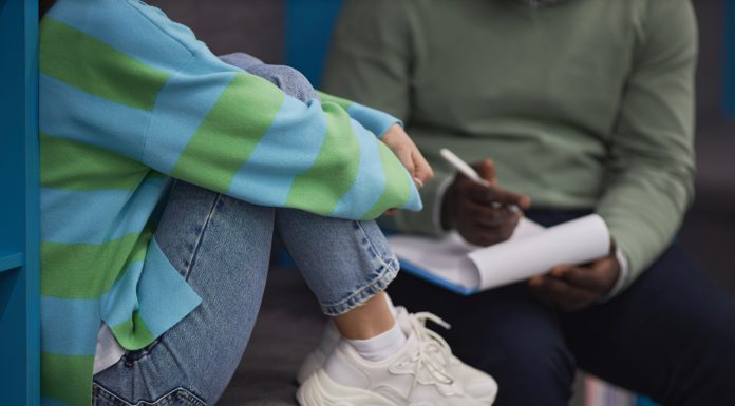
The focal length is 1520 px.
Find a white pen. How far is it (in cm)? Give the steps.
Position in the image: (472, 175)
Endpoints: (441, 149), (519, 211)
Apparent size = sqrt((519 - 441)^2 + (211 - 149)^2) = 100 px
True size ≈ 13.0 cm
Depth = focal length * true size / apparent size = 1520 * 13.0 / 100 = 197.6 cm
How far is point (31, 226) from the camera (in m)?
1.621
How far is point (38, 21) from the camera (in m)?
1.604
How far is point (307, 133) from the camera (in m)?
1.630
